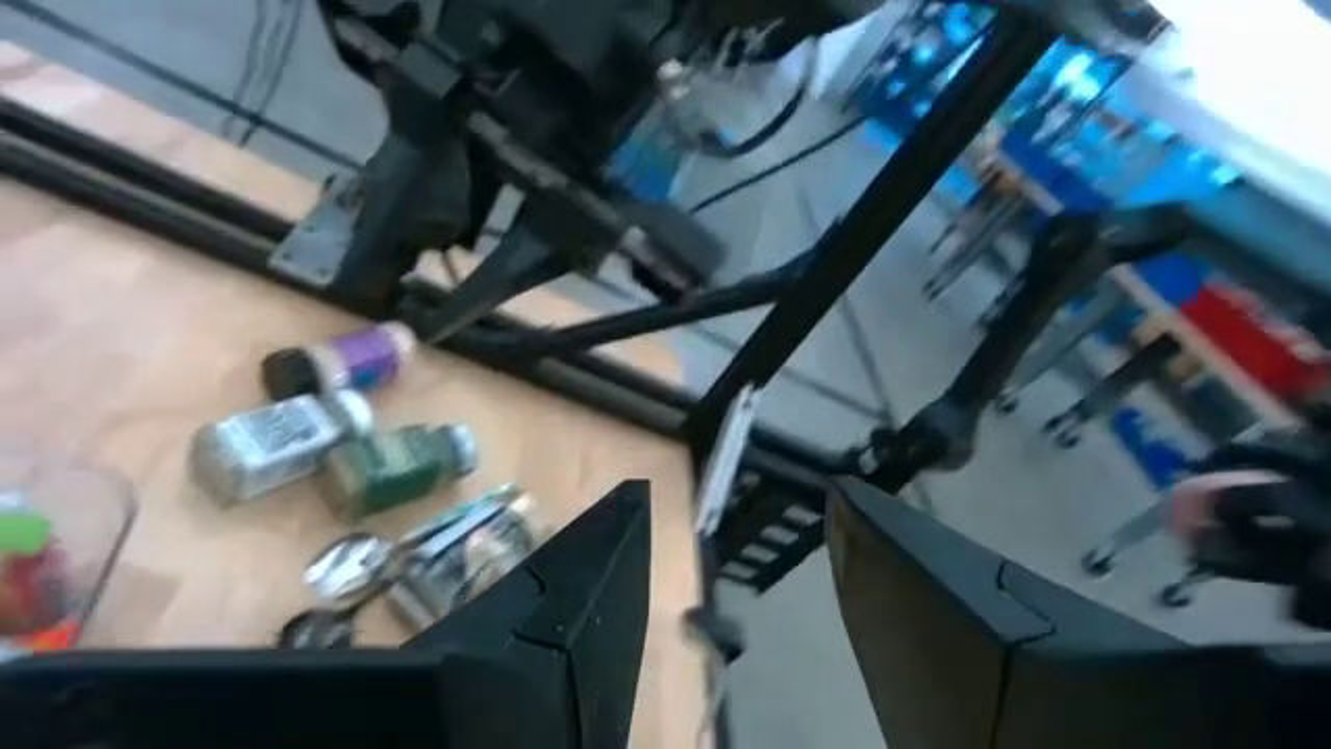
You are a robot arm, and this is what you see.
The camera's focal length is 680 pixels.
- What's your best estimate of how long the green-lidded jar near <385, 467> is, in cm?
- My estimate is 11.0 centimetres.
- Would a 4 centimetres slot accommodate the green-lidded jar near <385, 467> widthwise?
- no
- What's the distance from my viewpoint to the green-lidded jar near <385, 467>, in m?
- Maybe 0.469 metres.
